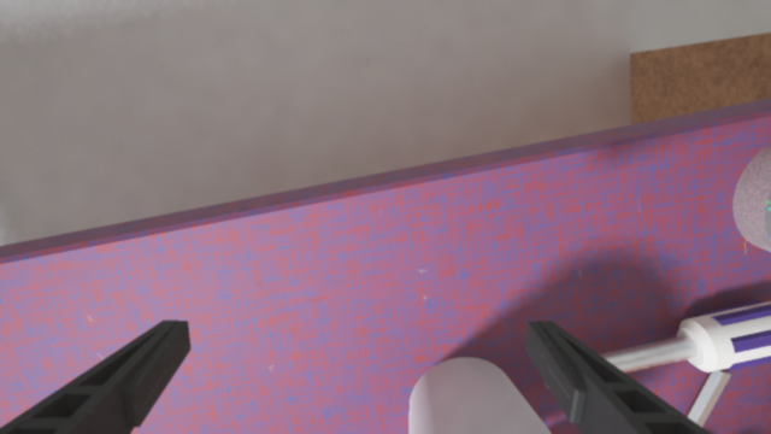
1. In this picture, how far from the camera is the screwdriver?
17.6 centimetres
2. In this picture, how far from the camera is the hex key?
20.0 centimetres
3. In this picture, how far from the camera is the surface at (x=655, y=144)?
17.3 centimetres
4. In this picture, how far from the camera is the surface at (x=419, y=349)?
19.1 centimetres
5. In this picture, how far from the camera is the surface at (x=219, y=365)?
18.8 centimetres
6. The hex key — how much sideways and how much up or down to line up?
right 15.3 centimetres and down 7.5 centimetres
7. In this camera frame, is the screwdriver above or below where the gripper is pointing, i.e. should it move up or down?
down
